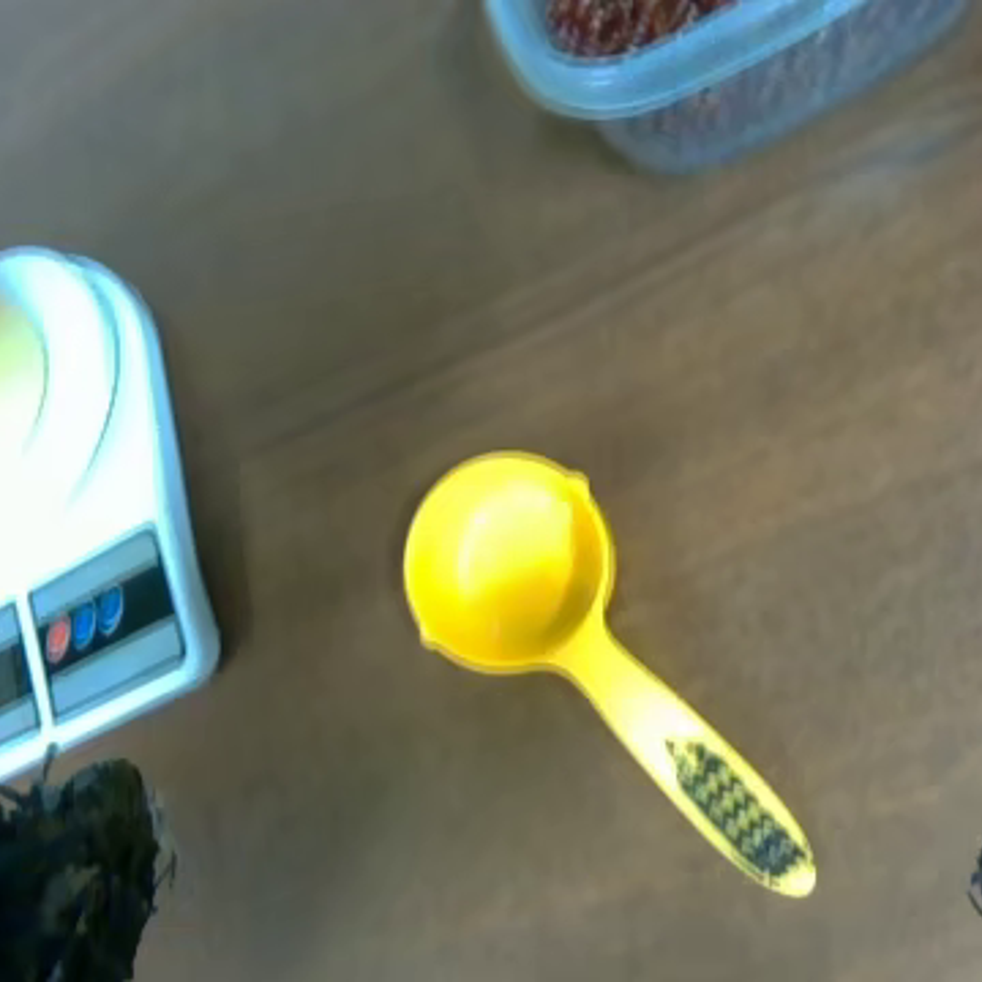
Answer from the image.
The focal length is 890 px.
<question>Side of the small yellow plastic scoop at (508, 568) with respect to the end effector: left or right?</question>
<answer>From what I can see, left.</answer>
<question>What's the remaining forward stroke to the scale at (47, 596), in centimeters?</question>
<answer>23 centimeters from the fingertips.</answer>
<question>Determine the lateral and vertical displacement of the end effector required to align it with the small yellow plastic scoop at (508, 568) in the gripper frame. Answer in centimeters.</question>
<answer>Move 2 centimeters to the left and 7 centimeters down.</answer>
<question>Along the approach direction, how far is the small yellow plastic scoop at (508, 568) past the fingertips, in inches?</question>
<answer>Estimated 7 inches.</answer>
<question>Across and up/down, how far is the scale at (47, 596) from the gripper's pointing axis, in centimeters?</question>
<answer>The sideways and vertical offset from the gripper's axis to the scale at (47, 596) is 21 centimeters to the left and 11 centimeters down.</answer>
